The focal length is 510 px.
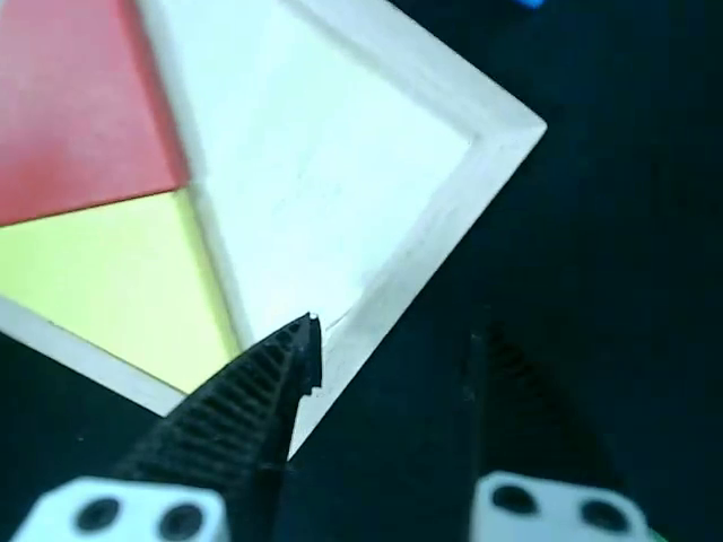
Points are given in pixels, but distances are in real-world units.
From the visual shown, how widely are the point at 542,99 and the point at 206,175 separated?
8.6 cm

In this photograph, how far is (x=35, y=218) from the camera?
13.5cm

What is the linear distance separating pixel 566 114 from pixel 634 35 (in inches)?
0.88

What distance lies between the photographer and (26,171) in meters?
0.129

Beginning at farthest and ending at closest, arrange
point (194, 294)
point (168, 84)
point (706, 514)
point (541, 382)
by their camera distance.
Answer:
point (706, 514) > point (194, 294) > point (168, 84) > point (541, 382)

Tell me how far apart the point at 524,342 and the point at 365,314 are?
4.8 centimetres

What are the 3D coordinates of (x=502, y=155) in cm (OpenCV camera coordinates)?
(3.7, -2.7, 12.8)

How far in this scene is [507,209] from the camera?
0.445ft

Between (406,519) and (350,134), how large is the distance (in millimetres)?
130

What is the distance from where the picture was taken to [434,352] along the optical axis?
15.2 cm

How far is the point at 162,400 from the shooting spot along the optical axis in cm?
15.6

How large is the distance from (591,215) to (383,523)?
0.121 metres

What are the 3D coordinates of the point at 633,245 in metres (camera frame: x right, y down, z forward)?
(0.075, -0.005, 0.139)

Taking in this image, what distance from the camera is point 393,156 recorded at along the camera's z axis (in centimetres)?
12.9

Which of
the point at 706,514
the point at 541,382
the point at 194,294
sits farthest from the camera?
the point at 706,514

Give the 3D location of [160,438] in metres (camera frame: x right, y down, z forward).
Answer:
(-0.034, 0.030, 0.089)

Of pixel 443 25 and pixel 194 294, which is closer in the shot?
pixel 443 25

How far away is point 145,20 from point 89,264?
2.55 inches

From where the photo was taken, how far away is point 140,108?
0.123 m

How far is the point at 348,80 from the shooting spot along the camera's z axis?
0.404ft

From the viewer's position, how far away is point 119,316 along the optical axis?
14.7 cm

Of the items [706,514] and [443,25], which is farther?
[706,514]
